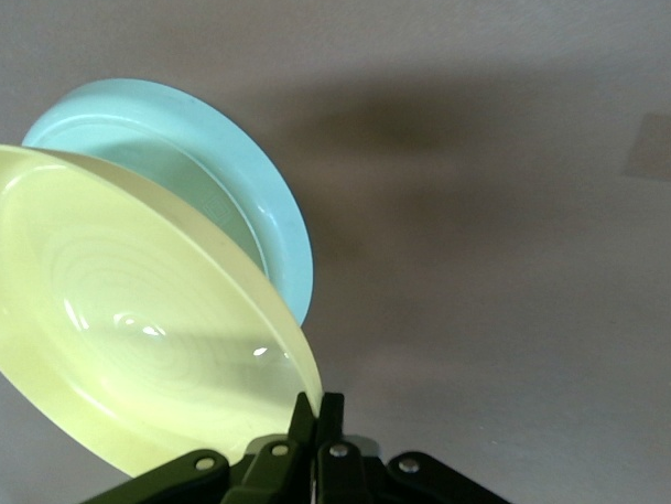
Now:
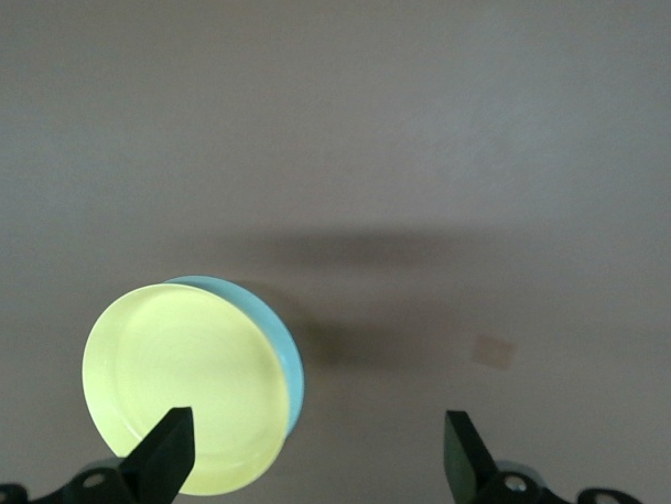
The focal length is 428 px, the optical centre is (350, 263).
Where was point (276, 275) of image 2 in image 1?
[223, 58]
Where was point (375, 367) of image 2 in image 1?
[419, 210]
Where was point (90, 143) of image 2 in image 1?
out of view
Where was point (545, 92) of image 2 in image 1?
out of view
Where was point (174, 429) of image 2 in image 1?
on the gripper
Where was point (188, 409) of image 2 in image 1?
on the gripper
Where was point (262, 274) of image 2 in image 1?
[200, 61]
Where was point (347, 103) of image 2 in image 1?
out of view
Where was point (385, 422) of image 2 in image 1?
[442, 300]
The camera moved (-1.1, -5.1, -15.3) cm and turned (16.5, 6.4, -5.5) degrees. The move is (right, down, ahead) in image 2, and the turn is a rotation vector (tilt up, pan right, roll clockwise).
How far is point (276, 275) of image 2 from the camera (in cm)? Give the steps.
Match in image 1: (223, 58)
Lens distortion: small
With the camera's turn undone = (223, 58) rotated by (-16.5, -6.4, 5.5) degrees = (197, 178)
Disparity in y = 178 - 275 = -97 px
Pixels from centre = 178 - 263 = -85 px
Depth = (focal length * move down - pixels from centre * move ahead) / disparity = (428 * (-5.1) - (-85) * (-15.3)) / (-97) = (-2182.8 - 1300.5) / (-97) = -3483.3 / (-97) = 35.9 cm
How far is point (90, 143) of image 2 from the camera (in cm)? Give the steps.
Match in image 1: out of view, so can't triangulate
Estimated depth: about 36.9 cm
